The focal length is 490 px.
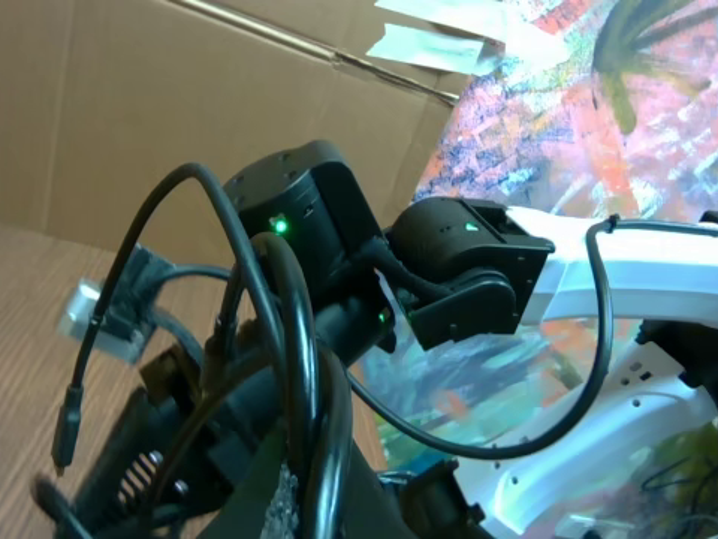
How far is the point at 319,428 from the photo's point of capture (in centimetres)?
8.0

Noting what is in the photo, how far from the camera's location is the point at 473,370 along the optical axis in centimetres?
110.7

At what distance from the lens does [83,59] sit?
68.3 cm

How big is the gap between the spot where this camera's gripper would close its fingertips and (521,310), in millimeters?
214

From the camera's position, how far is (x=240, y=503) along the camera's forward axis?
0.060 meters

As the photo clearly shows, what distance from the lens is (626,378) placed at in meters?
0.399

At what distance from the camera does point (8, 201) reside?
76.0 centimetres

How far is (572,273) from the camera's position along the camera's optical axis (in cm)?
28.9

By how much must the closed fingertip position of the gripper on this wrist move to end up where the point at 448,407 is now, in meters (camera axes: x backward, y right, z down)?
(-1.056, 0.213, 0.288)

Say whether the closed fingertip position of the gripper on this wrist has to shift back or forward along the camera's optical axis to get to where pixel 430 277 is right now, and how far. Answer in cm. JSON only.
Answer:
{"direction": "forward", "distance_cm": 16.7}

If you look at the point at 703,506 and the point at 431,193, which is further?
the point at 703,506

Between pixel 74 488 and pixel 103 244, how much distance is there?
1.589 ft

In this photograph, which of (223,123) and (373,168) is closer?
(223,123)

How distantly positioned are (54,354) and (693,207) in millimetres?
1115

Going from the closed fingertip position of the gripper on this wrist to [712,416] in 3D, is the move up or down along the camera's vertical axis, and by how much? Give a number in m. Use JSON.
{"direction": "down", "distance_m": 0.075}

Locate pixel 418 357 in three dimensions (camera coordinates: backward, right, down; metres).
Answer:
(-1.071, 0.126, 0.190)

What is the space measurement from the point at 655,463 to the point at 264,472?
1.529 metres

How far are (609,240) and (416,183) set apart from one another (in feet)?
1.872

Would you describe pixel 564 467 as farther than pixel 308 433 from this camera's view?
Yes

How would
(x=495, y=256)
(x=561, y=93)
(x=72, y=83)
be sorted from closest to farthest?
(x=495, y=256) → (x=72, y=83) → (x=561, y=93)

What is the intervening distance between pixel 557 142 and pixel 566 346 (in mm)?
466

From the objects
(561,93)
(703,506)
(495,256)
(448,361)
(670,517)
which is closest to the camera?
(495,256)

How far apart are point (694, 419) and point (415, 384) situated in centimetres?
75.2

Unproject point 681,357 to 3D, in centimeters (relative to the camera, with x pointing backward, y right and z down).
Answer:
(-38.4, 24.1, 6.6)

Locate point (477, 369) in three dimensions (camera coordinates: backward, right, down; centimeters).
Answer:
(-110.8, 26.2, 22.2)

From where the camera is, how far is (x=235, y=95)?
2.438ft

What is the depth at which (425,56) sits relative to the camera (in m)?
0.769
